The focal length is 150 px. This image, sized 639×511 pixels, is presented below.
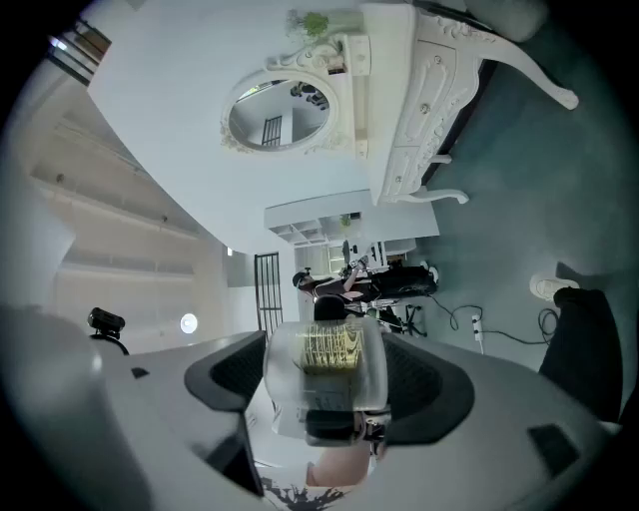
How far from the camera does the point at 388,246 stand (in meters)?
2.246

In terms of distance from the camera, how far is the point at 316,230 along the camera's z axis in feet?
7.014

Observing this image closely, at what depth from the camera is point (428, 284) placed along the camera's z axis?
1.599m

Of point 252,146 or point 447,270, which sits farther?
point 447,270

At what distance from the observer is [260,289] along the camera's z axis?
4232 mm

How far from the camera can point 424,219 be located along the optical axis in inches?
56.66

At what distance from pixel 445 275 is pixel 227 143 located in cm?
226.0

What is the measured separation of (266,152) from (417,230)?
1.572m

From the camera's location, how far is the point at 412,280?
1682 millimetres

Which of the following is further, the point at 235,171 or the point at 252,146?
the point at 235,171

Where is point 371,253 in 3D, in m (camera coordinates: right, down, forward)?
(0.570, -0.045, 1.637)

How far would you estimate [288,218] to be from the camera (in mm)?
1757

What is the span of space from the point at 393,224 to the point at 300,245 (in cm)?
174.1

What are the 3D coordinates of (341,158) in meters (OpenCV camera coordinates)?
(0.171, -0.804, 1.094)

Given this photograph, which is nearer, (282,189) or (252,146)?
(252,146)

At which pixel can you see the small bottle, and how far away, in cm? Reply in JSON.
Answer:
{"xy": [327, 378], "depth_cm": 8.4}

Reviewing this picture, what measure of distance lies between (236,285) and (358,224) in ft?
14.116

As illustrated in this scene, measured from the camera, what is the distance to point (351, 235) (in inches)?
96.48
